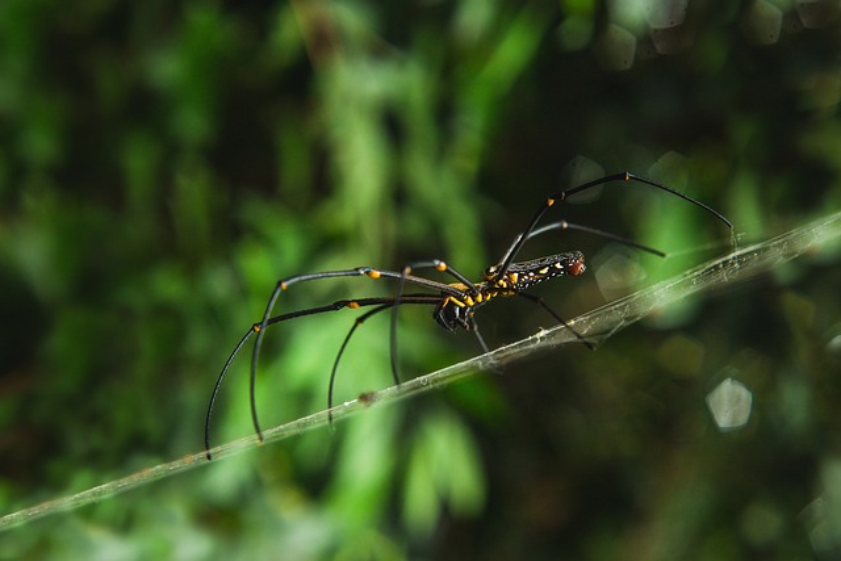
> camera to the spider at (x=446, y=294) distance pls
~362 mm
